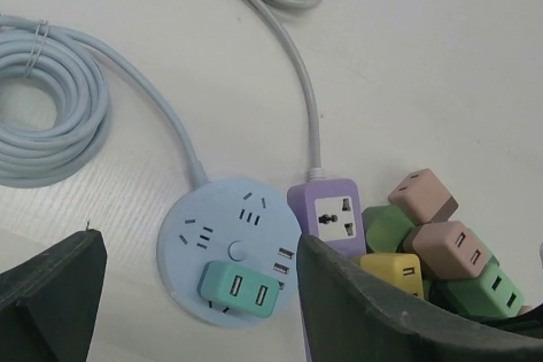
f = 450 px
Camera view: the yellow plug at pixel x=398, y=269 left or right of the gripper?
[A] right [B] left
[A] right

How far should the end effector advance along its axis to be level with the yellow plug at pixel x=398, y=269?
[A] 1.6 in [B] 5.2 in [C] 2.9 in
[C] 2.9 in

